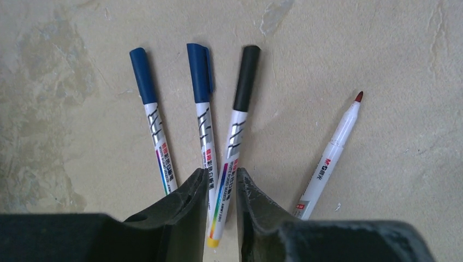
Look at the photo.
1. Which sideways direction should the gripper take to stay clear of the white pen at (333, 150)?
left
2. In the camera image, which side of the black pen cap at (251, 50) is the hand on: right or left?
left
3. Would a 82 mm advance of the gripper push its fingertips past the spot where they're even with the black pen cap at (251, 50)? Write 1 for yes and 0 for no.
1
